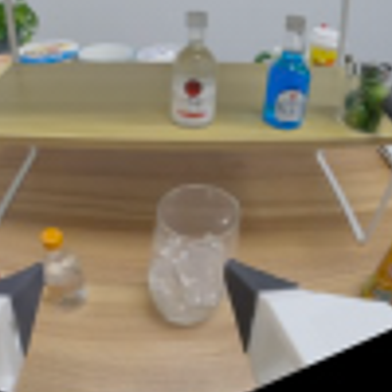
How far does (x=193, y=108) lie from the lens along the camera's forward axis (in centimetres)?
28.2

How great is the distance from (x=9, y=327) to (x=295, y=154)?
0.528 m

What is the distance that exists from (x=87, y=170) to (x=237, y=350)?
1.109 ft

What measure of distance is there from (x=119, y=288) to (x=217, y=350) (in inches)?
4.83

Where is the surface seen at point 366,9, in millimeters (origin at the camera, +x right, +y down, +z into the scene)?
(1251, -1144, 1892)

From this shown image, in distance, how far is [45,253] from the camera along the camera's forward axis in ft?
1.221

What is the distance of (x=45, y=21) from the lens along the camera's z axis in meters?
1.779

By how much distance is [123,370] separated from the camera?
0.917 feet

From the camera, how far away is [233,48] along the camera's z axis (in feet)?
6.638

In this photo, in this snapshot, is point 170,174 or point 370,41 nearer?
point 170,174

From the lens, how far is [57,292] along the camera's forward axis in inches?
11.74

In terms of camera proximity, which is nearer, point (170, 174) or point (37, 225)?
point (37, 225)

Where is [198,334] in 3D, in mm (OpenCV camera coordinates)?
(8, 138, 316)

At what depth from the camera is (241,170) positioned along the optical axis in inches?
20.58

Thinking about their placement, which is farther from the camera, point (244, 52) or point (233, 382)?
point (244, 52)

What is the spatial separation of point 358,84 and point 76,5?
6.491ft

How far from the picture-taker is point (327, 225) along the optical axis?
1.429 ft
